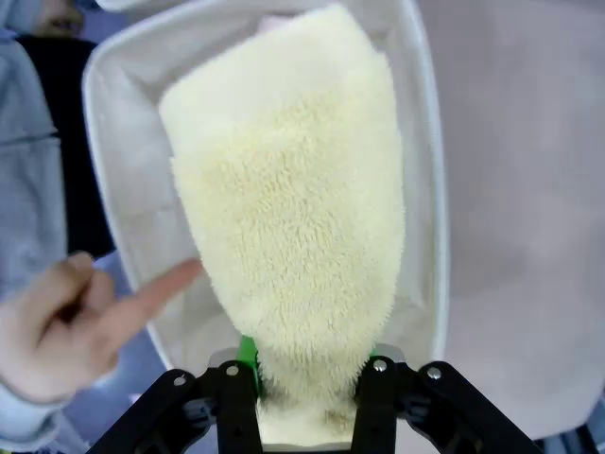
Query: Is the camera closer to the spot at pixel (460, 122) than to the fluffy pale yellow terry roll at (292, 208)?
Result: No.
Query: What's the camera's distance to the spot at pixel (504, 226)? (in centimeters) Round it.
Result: Around 30 centimeters.
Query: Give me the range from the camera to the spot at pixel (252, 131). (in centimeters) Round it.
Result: Around 9 centimeters.
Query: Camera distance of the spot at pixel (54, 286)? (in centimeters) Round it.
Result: Around 15 centimeters.
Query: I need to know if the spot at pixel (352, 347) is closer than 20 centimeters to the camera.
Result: Yes.
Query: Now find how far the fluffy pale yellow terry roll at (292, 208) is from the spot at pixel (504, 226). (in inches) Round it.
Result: Around 12 inches.
